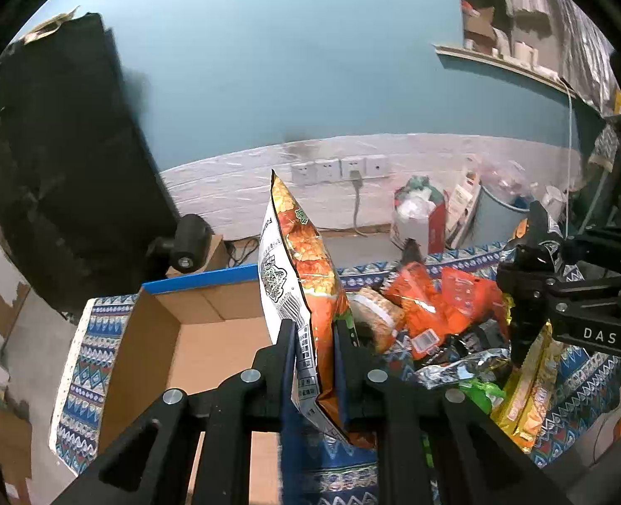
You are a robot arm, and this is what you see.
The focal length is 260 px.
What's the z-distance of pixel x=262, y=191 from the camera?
914mm

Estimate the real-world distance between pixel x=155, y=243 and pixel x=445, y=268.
889mm

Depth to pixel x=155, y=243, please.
801mm

